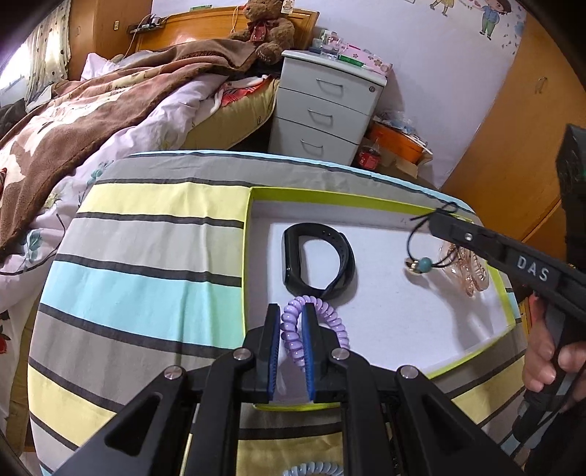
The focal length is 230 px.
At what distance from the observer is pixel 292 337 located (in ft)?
0.38

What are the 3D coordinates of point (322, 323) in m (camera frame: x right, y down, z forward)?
(0.021, 0.046, 0.139)

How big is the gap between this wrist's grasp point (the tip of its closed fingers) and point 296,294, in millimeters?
22

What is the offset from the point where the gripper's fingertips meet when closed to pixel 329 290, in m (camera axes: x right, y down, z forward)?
(0.027, -0.009, 0.016)

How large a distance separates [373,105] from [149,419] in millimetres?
927

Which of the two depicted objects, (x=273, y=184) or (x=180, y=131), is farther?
(x=180, y=131)

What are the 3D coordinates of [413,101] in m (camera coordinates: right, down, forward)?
(0.677, -0.824, 0.887)

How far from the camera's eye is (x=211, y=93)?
0.56m

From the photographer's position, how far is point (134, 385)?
0.10 meters

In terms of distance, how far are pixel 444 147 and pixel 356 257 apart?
133.8cm

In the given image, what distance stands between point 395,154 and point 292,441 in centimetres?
117.4

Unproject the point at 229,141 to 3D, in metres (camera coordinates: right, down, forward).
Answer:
(-0.208, -0.378, 0.689)

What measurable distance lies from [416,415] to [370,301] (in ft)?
0.41

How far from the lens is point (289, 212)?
18.7cm

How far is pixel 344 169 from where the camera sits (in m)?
0.26

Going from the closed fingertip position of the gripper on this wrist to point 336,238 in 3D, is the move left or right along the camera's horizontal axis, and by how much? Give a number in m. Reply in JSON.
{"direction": "right", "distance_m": 0.038}

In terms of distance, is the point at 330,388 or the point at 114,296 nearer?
the point at 330,388

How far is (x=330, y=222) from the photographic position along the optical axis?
20.1cm

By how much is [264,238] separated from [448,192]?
133.7 cm

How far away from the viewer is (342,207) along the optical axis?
191 mm

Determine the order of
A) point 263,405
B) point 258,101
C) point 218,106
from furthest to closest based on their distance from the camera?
point 258,101 → point 218,106 → point 263,405

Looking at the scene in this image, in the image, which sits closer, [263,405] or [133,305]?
[263,405]

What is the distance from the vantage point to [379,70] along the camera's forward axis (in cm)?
72.4

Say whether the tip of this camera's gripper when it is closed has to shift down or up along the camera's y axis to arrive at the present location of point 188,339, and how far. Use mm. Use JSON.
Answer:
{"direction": "down", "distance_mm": 21}

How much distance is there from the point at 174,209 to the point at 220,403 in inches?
6.75

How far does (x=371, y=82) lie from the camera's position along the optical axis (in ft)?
1.94

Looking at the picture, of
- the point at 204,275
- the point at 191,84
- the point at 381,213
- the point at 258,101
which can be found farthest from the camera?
the point at 258,101
